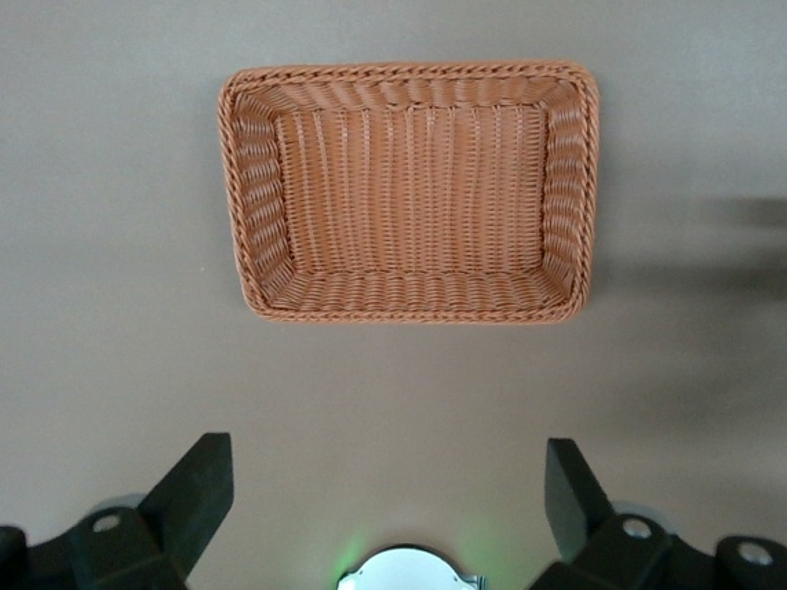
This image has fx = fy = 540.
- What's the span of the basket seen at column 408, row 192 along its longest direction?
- 347 millimeters
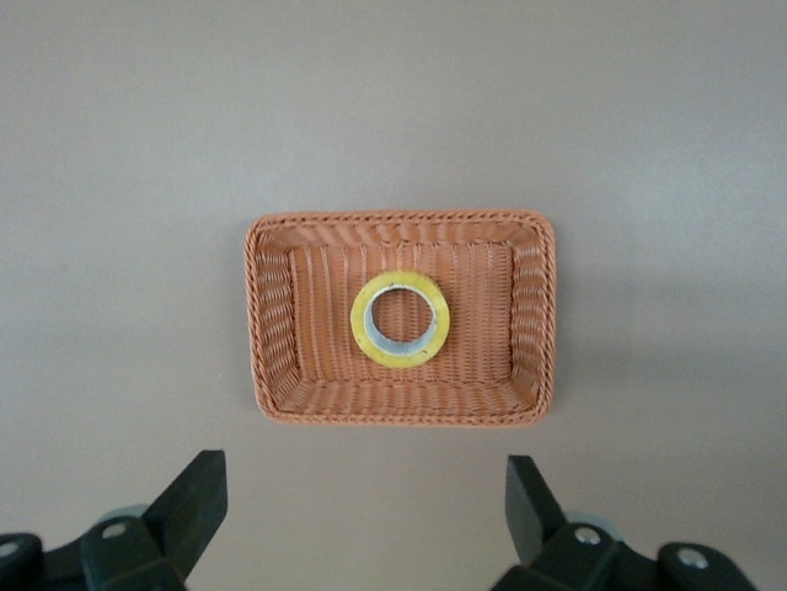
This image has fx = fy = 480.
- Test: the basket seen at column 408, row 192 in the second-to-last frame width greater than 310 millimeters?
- no
